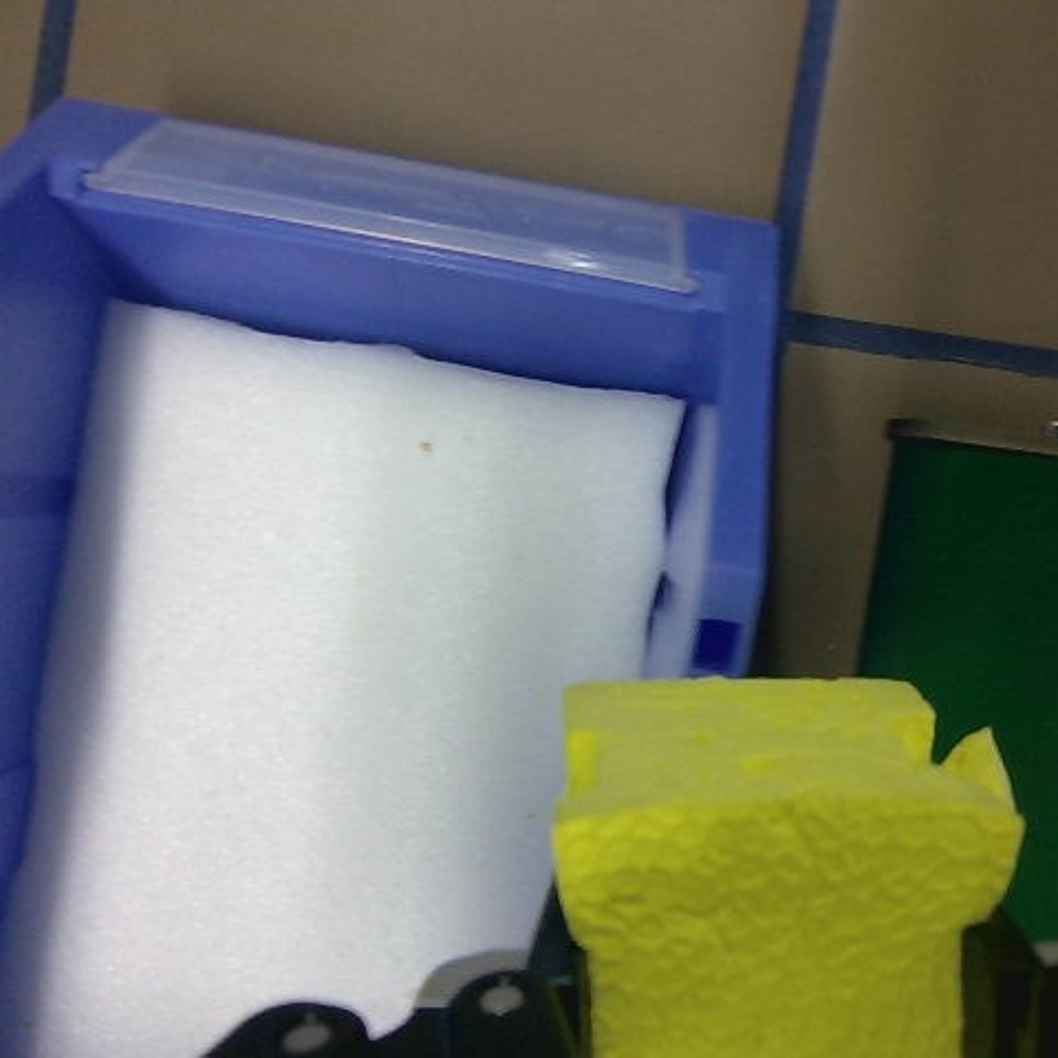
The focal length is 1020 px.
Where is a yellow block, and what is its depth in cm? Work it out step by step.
Pixel: (783, 871)
Opposite edges: (556, 868), (1015, 868)
Size in pixels = 1015 − 556 = 459 px
Real size ≈ 5.6 cm
Distance = focal length × real size / size in pixels = 1020 × 5.6 / 459 = 12.4 cm
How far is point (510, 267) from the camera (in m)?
0.275
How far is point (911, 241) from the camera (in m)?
0.343
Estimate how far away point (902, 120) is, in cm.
34.1
